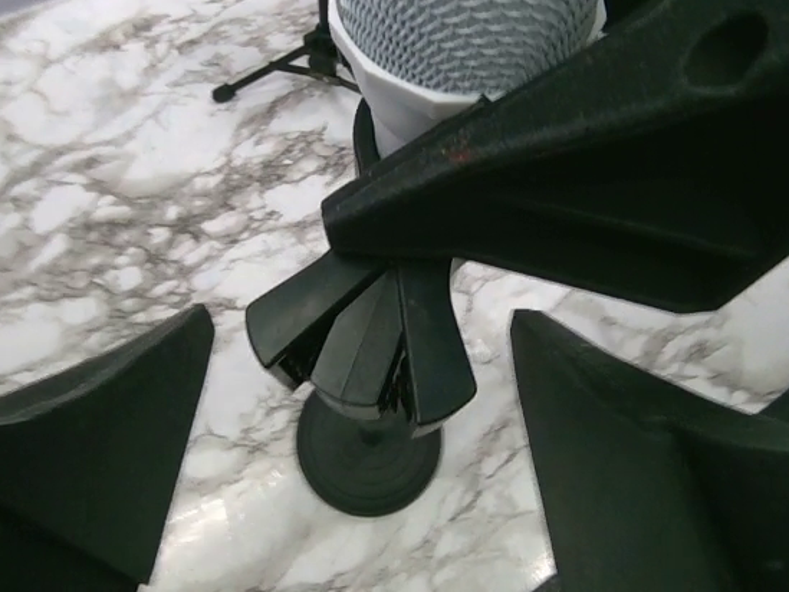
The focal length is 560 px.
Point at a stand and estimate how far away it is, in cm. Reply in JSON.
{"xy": [364, 454], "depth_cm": 40.6}
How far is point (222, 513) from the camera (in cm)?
39.1
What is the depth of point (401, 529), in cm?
39.5
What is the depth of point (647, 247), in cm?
11.0
